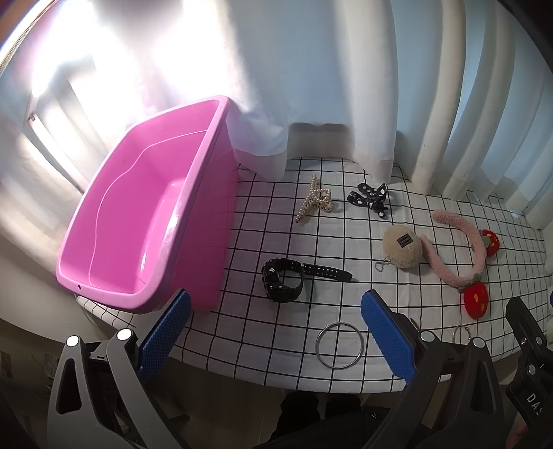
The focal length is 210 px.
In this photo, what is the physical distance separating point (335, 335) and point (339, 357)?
36 mm

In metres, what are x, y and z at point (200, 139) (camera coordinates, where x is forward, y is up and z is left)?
(0.386, 0.187, 0.156)

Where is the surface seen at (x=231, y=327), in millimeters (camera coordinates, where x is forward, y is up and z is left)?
(305, -153, 71)

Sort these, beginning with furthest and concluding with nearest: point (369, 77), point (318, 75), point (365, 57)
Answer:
point (318, 75), point (369, 77), point (365, 57)

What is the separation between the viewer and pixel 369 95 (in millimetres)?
252

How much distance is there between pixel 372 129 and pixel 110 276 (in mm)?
533

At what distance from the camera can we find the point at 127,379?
4.1cm

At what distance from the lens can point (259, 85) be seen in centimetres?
26.5

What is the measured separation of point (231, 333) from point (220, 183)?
238 millimetres

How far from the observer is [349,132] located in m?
0.378

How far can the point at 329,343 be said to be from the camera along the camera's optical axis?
0.900 ft

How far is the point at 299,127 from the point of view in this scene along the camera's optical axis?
406mm

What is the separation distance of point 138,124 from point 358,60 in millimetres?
430

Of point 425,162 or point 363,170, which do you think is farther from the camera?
point 363,170

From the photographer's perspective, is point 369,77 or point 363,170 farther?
point 363,170

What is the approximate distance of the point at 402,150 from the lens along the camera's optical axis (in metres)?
0.381

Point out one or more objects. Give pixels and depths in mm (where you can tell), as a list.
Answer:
- beige plush ball (403,247): 285 mm
- large metal ring (340,345)
- black watch (286,279)
- black bow (369,198): 361 mm
- pink tub (137,221): 384 mm
- pink strawberry headband (462,251)

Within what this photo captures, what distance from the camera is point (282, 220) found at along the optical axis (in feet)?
1.282
